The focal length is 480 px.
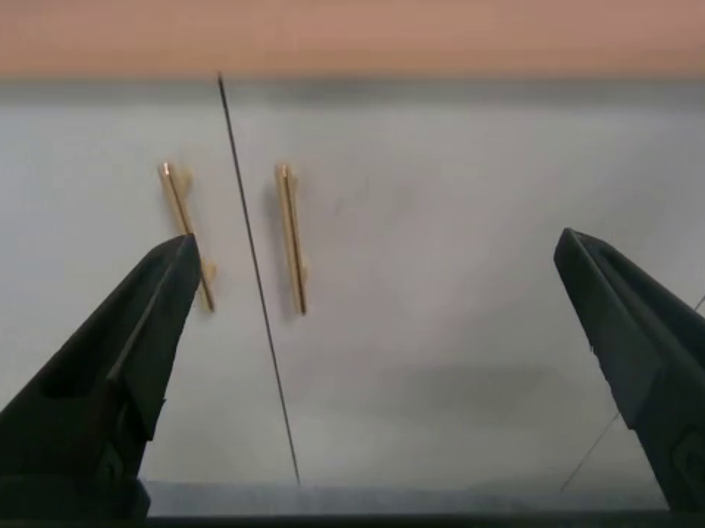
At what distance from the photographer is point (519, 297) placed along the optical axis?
433 mm

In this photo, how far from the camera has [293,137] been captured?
1.026 feet

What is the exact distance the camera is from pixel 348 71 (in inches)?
10.83

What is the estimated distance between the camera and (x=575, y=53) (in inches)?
10.52

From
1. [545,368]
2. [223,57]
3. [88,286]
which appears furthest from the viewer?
[545,368]

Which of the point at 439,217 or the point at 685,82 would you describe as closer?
the point at 685,82

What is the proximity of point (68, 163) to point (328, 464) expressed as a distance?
0.55m

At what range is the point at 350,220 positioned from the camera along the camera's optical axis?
14.45 inches

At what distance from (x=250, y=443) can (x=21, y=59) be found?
53.0 cm

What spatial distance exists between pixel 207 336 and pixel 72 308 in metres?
0.13

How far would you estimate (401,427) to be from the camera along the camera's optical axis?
615 mm

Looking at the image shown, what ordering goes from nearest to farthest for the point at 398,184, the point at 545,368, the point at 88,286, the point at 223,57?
the point at 223,57, the point at 398,184, the point at 88,286, the point at 545,368

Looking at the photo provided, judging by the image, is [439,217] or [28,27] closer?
[28,27]

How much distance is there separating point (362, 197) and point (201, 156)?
4.52 inches

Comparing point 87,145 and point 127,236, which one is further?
point 127,236

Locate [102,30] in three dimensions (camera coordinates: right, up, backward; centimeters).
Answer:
(-14.2, 13.3, -26.8)

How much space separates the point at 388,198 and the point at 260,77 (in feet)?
0.41

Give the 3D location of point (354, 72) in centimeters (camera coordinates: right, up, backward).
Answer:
(0.1, 11.2, -28.1)

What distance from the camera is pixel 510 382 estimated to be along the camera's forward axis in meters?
0.54

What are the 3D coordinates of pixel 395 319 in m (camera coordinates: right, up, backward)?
(0.041, -0.052, -0.456)

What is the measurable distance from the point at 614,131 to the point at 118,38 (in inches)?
12.10

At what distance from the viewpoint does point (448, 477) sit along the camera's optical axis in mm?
739

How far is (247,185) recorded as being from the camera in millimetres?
342
